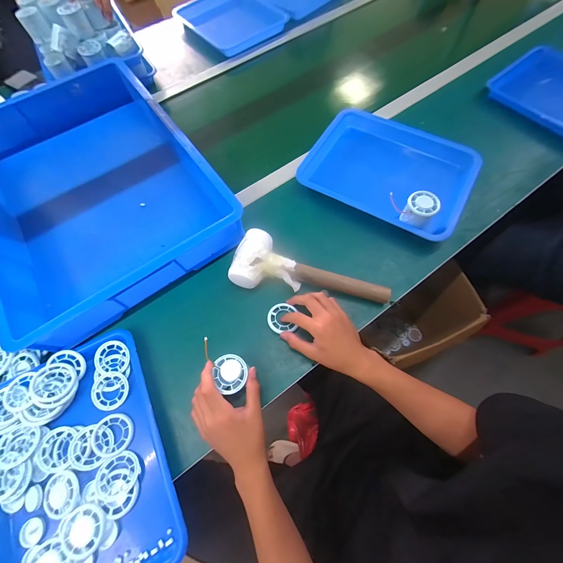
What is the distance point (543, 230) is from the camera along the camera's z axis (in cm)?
81.0

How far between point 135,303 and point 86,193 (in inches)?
12.50

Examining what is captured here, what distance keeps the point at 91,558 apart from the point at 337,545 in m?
0.354

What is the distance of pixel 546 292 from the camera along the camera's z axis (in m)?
0.842

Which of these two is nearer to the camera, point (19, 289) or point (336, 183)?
point (19, 289)

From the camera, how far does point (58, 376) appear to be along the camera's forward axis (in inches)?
16.32

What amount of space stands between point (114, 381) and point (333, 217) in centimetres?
48.8

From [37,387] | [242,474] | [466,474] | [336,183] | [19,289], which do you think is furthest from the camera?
[336,183]

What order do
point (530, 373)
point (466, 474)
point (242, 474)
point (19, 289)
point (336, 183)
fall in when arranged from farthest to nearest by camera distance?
point (530, 373)
point (336, 183)
point (19, 289)
point (242, 474)
point (466, 474)

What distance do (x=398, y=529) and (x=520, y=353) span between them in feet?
3.836

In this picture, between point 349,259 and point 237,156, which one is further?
point 237,156

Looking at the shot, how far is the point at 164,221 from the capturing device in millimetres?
561

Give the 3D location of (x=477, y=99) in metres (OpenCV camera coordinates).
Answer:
(0.533, -0.495, 0.708)

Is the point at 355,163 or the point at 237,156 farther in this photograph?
the point at 355,163

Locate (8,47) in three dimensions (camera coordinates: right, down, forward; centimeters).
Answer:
(-90.3, -77.3, 85.9)

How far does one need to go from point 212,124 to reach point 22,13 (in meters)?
0.518

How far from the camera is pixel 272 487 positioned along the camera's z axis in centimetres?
36.9

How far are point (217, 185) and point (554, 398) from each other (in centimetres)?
163.2

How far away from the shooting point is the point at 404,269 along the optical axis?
0.491 m

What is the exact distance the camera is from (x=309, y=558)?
13.97 inches

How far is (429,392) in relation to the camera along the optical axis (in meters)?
0.393

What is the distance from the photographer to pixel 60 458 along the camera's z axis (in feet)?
1.283

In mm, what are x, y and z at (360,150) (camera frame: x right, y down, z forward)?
(207, -344, 683)
